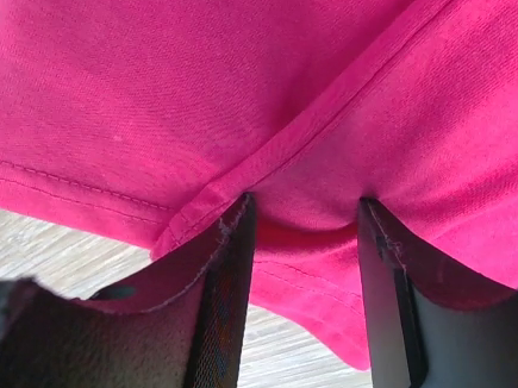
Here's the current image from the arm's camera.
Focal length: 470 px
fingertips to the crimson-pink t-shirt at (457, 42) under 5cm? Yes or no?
no
